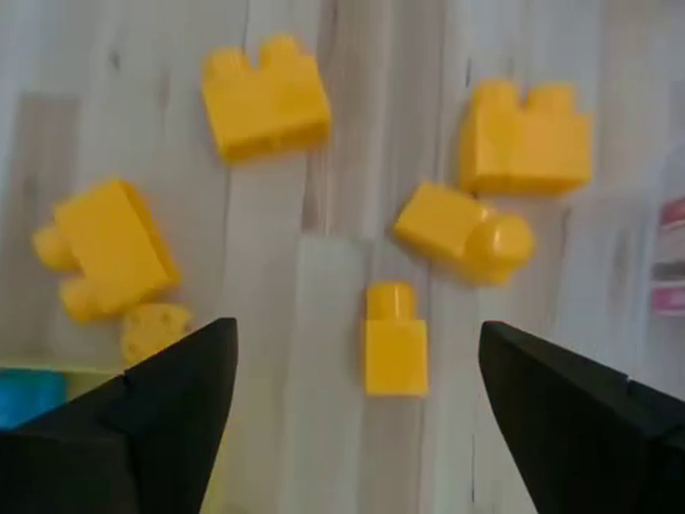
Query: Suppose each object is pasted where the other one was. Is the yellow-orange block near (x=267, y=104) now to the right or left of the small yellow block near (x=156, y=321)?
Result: left
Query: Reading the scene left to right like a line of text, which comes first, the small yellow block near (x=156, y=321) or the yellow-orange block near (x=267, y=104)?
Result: the small yellow block
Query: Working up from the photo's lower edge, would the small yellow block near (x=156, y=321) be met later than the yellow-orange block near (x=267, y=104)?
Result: no
